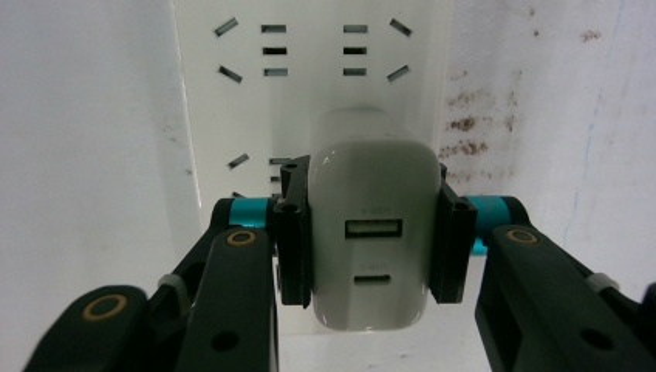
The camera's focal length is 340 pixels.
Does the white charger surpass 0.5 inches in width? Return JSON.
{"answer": true}

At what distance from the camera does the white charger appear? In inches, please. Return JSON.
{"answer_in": 3.1}

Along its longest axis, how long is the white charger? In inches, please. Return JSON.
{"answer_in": 2.6}

